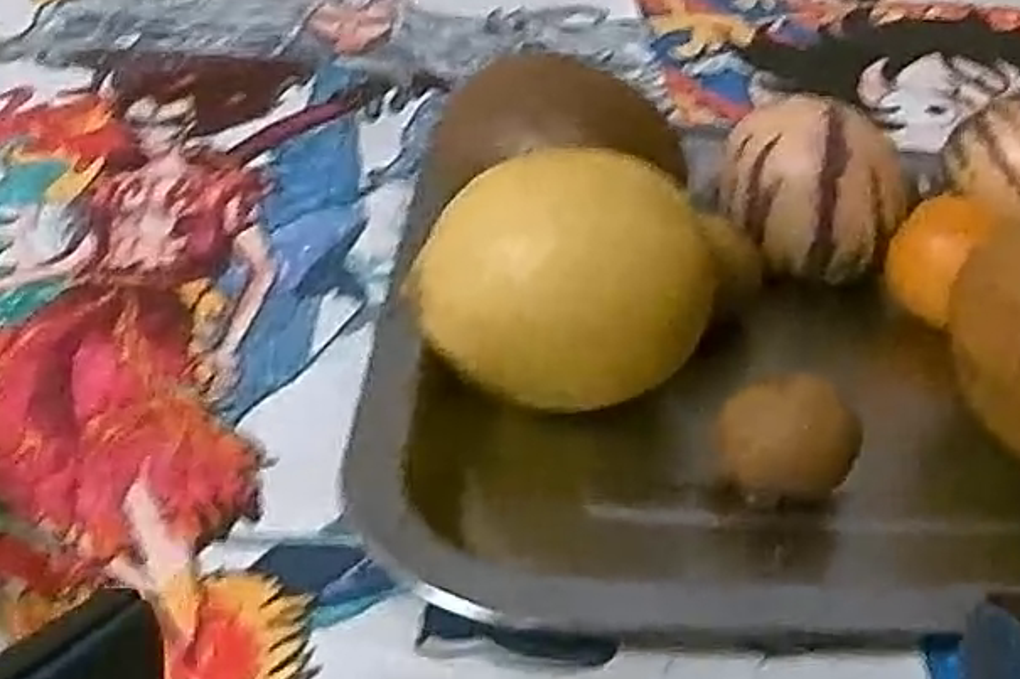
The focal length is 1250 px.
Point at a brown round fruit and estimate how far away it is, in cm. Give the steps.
Pixel: (788, 435)
Endpoints: (719, 454), (860, 426)
Span in pixels = sqrt((860 - 719)**2 + (454 - 426)**2) = 144 px
Physical span ~ 2.9 cm
Distance = focal length * physical span / span in pixels = 1250 * 2.9 / 144 = 25.2 cm
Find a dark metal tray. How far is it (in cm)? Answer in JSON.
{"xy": [592, 526], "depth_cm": 24.5}
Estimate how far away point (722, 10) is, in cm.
50.7
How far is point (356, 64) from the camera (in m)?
0.415
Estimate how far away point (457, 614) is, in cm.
20.4
